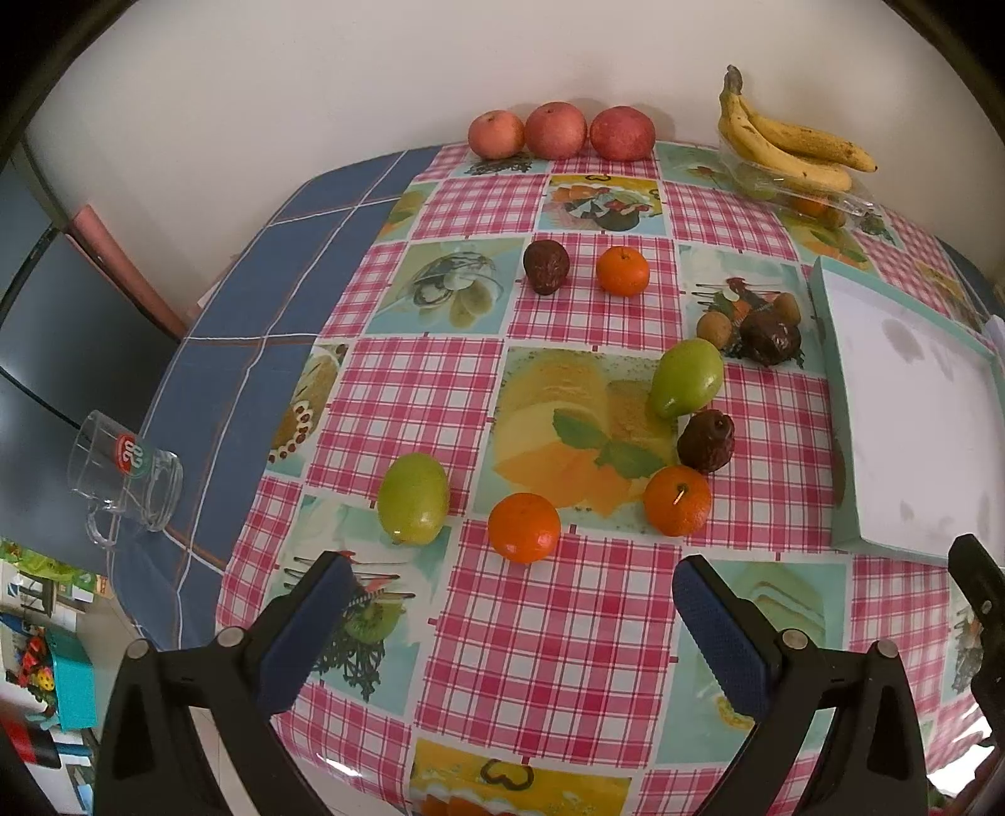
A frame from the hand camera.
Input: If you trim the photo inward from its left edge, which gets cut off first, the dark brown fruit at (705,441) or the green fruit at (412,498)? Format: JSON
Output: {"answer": "the green fruit"}
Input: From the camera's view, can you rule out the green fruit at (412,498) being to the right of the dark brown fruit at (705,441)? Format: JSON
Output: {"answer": "yes"}
